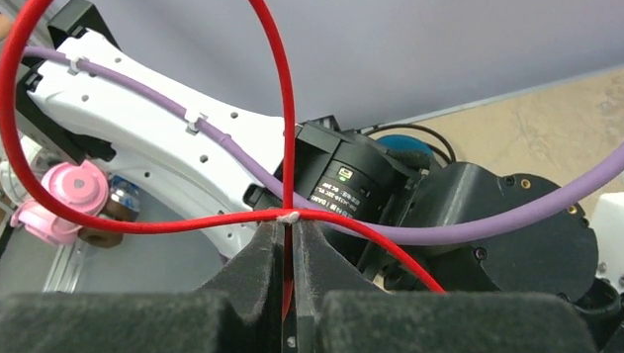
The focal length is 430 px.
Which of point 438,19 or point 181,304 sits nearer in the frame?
point 181,304

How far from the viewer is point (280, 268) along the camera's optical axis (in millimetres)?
91

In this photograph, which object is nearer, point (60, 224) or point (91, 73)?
point (91, 73)

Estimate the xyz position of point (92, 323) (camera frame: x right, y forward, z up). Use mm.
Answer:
(-17, 32, -11)

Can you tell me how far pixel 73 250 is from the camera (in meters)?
0.837

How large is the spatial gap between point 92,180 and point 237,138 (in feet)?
1.963

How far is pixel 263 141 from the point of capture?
25.4 cm

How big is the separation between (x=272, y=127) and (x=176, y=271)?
52.3cm

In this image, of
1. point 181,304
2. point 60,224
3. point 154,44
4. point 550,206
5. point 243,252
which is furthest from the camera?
point 60,224

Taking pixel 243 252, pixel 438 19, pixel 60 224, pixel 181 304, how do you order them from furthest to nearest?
pixel 60 224 → pixel 438 19 → pixel 243 252 → pixel 181 304

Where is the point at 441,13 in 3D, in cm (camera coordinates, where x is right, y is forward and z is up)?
(17.6, 58.7, 22.2)

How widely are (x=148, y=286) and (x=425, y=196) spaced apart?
624 millimetres

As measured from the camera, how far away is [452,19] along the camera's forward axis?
1.943ft

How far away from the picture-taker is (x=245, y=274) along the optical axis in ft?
0.285

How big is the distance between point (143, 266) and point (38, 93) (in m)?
0.529

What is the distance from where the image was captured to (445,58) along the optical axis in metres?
0.645

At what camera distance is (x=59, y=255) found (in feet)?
2.753

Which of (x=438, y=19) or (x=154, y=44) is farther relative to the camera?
(x=154, y=44)

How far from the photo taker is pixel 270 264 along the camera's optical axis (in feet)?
0.305

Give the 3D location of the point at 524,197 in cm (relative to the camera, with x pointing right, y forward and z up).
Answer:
(8.9, 18.4, -0.9)

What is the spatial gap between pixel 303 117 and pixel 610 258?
574 millimetres

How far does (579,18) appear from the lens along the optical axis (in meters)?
0.584

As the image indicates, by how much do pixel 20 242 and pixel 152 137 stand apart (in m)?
2.659
